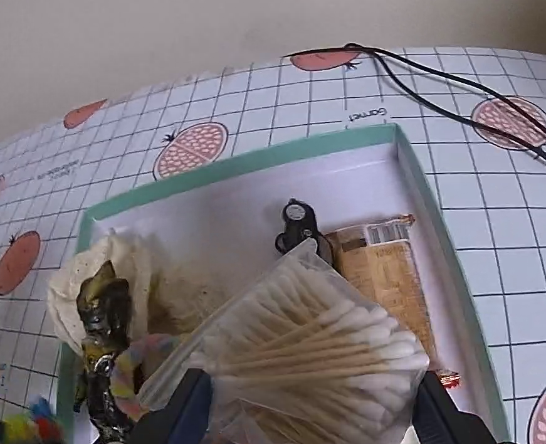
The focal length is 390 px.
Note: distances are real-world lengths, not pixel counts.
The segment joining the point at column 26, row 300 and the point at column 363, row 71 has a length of 32.4 cm.
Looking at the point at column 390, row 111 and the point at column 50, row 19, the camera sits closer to the point at column 390, row 111.
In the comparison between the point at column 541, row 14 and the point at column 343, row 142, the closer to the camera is the point at column 343, row 142.
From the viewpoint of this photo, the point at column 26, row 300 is 25.4 cm away.
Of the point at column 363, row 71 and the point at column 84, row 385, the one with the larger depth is the point at column 363, row 71.
